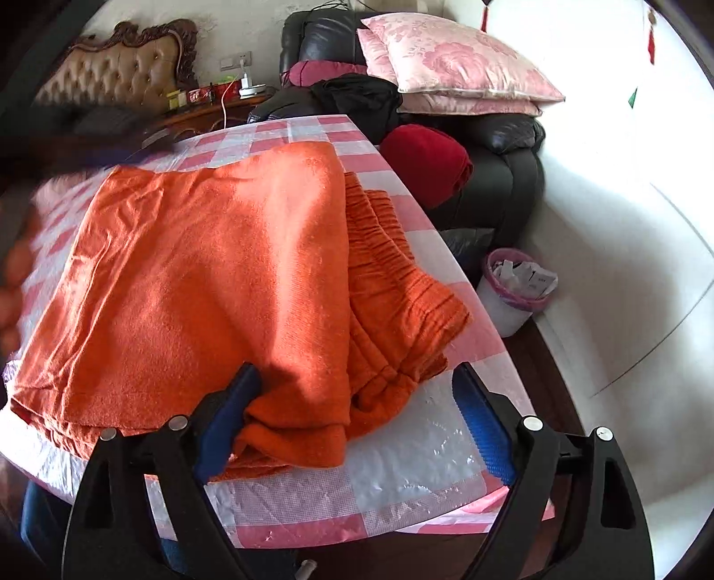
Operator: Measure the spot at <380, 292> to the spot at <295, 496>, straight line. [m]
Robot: Estimated: 0.098 metres.
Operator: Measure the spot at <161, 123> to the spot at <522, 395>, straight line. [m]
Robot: Estimated: 1.344 metres.
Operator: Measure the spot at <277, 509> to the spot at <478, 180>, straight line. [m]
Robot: Estimated: 0.776 metres.
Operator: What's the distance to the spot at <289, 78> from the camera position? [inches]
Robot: I'd say 29.8 inches.
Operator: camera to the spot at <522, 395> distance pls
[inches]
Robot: About 5.0 inches.
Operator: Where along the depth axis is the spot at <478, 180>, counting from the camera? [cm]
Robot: Somewhere near 64.9 centimetres.
